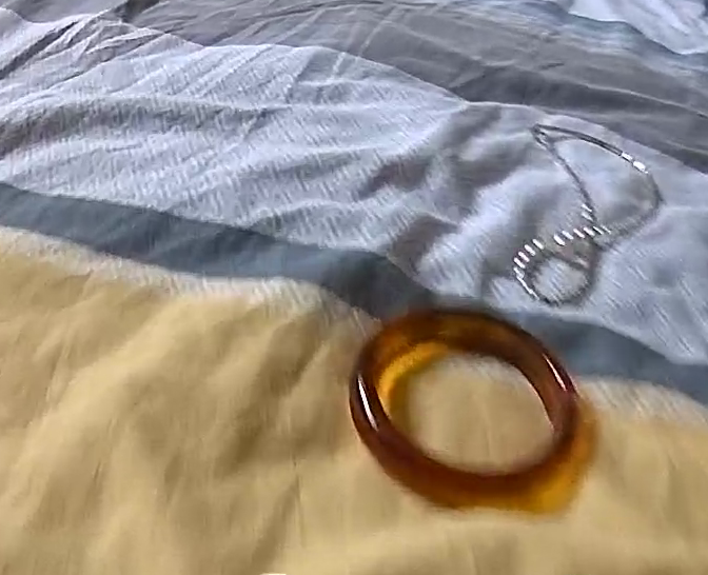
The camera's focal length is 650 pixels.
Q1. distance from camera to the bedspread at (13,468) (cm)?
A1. About 17.2 centimeters.

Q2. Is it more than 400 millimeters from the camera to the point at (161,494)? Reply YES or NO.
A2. NO.

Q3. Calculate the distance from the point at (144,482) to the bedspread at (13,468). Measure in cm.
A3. About 4.5 centimeters.

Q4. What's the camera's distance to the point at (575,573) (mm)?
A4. About 156 millimeters.

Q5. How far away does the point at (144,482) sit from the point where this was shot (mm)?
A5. About 170 millimeters.

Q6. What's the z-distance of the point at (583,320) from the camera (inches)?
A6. About 9.5 inches.

